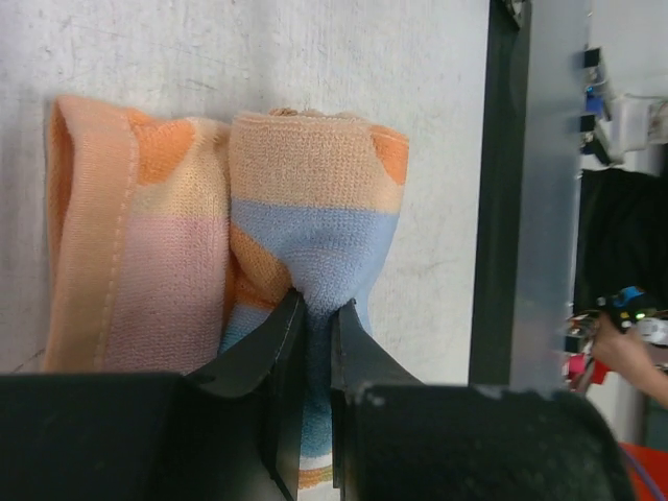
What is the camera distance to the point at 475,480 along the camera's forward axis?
2.9 centimetres

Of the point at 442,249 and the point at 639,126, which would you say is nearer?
the point at 442,249

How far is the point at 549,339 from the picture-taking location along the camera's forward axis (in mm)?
646

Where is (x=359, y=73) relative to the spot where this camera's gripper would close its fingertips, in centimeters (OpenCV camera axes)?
(1.9, -11.1, 6.2)

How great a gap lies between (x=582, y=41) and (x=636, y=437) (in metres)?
1.909

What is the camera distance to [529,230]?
19.82 inches

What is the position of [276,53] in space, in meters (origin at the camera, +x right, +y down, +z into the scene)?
(-0.023, -0.082, 0.166)

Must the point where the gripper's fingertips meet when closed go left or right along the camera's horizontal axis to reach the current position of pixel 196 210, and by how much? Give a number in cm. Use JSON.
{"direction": "left", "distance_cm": 3.6}

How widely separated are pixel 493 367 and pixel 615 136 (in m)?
0.786

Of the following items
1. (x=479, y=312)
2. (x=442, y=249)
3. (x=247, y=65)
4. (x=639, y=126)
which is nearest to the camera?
(x=247, y=65)

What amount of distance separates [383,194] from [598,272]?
1067 millimetres

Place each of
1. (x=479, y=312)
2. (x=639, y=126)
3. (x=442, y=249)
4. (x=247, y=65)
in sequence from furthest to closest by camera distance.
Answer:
(x=639, y=126)
(x=479, y=312)
(x=442, y=249)
(x=247, y=65)

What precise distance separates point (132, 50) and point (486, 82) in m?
0.319

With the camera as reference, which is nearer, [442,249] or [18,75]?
[18,75]

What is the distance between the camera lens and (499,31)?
37.5 cm

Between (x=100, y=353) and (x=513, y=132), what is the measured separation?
0.433m

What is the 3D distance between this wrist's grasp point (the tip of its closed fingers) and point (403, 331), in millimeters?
130

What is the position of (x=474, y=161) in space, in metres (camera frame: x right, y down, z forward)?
(0.120, -0.079, 0.344)

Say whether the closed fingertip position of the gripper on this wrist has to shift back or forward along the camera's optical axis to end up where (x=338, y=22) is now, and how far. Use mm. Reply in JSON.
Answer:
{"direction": "forward", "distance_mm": 46}

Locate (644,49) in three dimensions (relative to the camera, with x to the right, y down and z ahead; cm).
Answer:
(74.2, -48.8, 96.4)

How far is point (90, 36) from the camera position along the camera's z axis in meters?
0.113

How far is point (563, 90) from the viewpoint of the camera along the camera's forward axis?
24.30 inches

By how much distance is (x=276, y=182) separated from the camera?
0.124 meters

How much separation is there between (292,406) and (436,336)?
218mm

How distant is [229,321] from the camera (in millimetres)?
141

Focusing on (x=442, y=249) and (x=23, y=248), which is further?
(x=442, y=249)

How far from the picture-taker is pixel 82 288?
0.106 m
